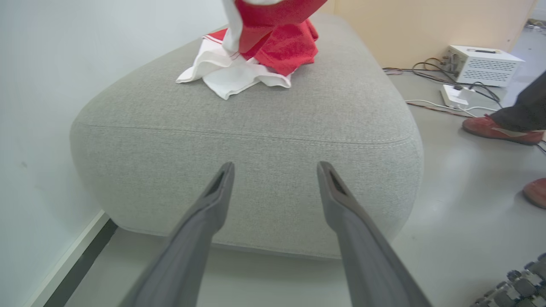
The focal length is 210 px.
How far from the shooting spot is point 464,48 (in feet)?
3.615

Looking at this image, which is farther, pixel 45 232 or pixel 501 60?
pixel 501 60

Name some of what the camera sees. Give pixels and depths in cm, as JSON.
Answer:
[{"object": "seat", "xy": [256, 140], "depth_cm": 26.1}, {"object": "white box", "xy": [481, 64], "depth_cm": 102.0}]

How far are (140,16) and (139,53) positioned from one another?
0.095 meters

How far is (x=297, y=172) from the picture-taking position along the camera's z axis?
0.257 metres

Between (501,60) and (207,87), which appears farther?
(501,60)

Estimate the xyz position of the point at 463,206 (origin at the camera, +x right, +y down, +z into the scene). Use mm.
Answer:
(508, 115, 535)

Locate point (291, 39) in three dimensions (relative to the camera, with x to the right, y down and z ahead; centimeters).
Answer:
(2.6, -17.9, 29.4)

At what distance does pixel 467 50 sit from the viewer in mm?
1078

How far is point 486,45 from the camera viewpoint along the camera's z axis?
1126 mm

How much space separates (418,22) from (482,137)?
77.6 centimetres

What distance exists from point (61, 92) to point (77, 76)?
0.049m

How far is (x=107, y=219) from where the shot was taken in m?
0.462

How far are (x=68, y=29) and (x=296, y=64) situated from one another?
0.439 meters

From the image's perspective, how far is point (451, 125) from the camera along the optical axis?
0.820 metres

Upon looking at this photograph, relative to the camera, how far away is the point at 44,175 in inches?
13.47

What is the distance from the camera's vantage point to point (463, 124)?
2.600 feet

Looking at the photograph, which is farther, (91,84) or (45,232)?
(91,84)
